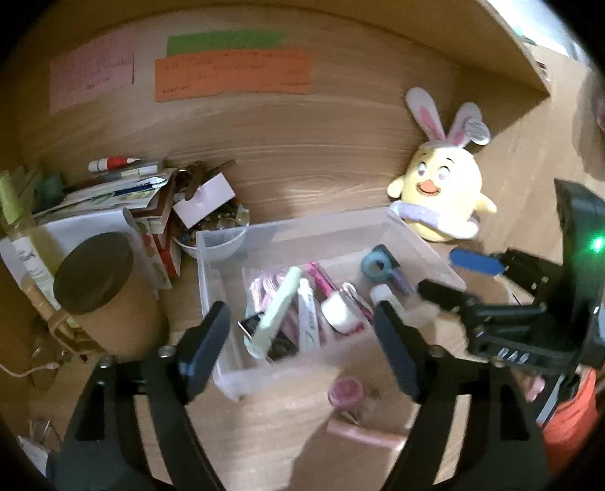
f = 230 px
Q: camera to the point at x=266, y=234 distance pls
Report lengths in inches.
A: Close to 10.5in.
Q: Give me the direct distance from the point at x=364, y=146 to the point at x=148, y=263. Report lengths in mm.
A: About 367mm, straight-line.
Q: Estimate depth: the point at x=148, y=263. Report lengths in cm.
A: Looks like 21.1cm.
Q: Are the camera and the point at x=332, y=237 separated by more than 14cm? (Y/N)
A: Y
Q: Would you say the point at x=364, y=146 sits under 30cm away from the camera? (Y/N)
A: N
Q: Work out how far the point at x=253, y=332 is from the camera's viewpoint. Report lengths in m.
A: I'd say 0.178m.
